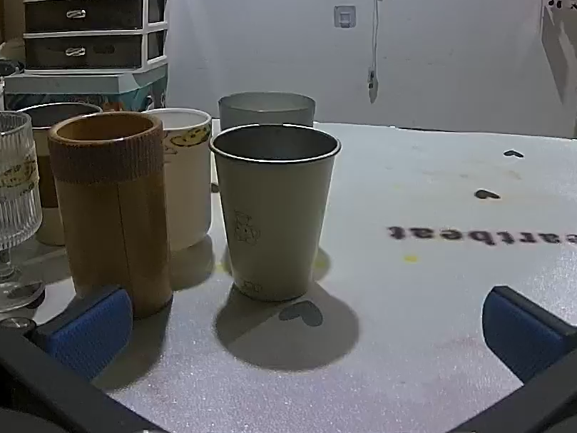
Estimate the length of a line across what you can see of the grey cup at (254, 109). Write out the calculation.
Real size ≈ 7.0 cm
Edges: (218, 111), (315, 108)
Size in pixels = √((315 − 218)² + (111 − 108)²) = 97 px
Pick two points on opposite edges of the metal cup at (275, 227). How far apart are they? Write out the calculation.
Real size ≈ 11.9 cm
Edges: (275, 123), (275, 302)
Size in pixels = 302 − 123 = 179 px
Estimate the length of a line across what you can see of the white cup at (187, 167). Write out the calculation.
Real size ≈ 10.4 cm
Edges: (178, 108), (200, 241)
Size in pixels = √((200 − 178)² + (241 − 108)²) = 135 px
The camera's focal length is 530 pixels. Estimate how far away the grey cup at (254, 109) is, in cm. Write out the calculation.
Depth = focal length × real size / size in pixels = 530 × 7.0 / 97 = 38.2 cm
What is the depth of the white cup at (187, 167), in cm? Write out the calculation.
Depth = focal length × real size / size in pixels = 530 × 10.4 / 135 = 40.8 cm
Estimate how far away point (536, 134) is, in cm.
131.6
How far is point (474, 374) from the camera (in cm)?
27.2
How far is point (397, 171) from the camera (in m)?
0.584
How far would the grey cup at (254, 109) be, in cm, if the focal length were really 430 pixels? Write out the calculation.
Depth = focal length × real size / size in pixels = 430 × 7.0 / 97 = 31.0 cm
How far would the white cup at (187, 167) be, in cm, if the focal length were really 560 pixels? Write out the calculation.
Depth = focal length × real size / size in pixels = 560 × 10.4 / 135 = 43.1 cm
